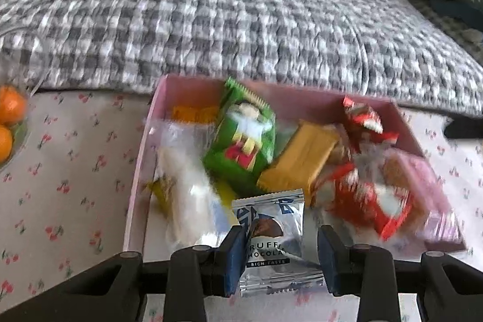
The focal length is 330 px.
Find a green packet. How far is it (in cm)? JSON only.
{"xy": [240, 152], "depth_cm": 23.8}
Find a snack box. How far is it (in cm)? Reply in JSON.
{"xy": [292, 104], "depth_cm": 33.7}
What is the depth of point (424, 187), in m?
0.241
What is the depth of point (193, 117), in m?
0.318
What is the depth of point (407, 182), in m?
0.244
